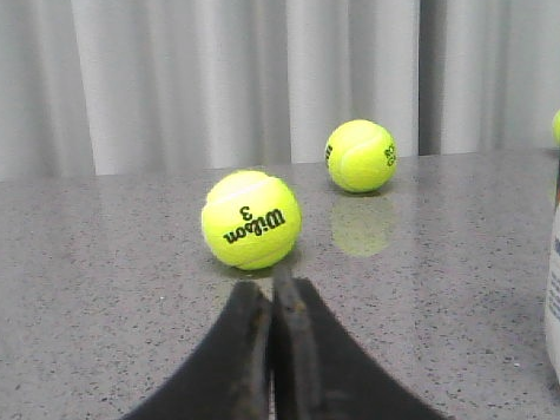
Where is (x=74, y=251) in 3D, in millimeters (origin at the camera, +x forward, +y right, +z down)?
(460, -163, 33)

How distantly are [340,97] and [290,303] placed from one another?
588mm

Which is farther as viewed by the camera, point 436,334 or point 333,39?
point 333,39

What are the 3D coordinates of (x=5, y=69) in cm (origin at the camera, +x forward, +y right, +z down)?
(64.2, -30.8, -15.8)

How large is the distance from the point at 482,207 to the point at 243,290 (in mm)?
425

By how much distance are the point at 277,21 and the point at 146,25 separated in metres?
0.148

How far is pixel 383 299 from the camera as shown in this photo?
0.355 metres

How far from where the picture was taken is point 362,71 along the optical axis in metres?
0.667

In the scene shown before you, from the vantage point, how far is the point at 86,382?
0.294m

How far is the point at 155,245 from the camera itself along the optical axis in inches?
18.10

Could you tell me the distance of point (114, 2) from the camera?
62.2 centimetres

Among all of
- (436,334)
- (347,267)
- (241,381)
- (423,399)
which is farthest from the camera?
(347,267)

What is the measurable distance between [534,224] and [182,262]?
0.272 m

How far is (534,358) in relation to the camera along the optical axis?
0.292m

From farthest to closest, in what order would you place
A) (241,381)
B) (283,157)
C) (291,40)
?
(283,157)
(291,40)
(241,381)

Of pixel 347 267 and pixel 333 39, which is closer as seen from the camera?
pixel 347 267

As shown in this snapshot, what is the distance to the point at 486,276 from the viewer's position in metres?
0.376

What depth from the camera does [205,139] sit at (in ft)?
2.210

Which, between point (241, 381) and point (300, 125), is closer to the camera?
point (241, 381)

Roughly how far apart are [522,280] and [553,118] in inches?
15.07

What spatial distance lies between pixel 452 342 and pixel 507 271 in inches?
3.87

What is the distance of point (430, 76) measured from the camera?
671mm

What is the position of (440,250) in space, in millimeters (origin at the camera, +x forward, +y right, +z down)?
(418, 114, 29)
